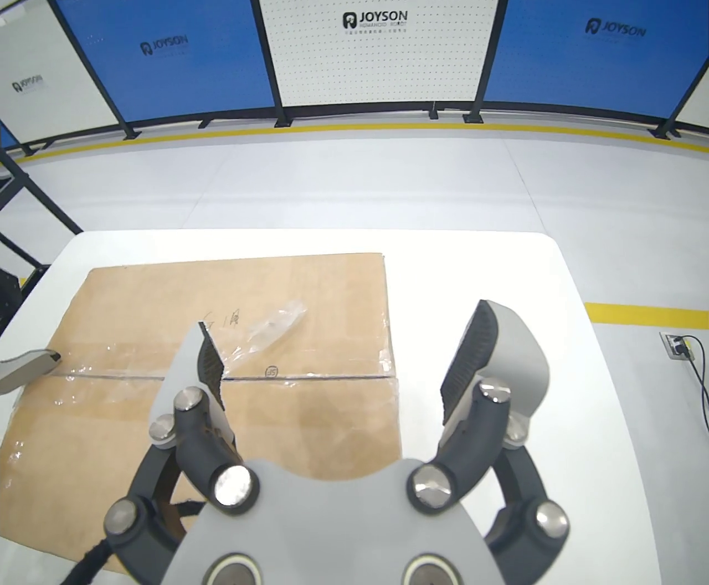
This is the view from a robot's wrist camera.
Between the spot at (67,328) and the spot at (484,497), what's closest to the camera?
the spot at (67,328)
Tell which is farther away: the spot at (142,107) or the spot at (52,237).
the spot at (142,107)
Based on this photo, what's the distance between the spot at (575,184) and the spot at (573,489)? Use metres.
1.88 metres
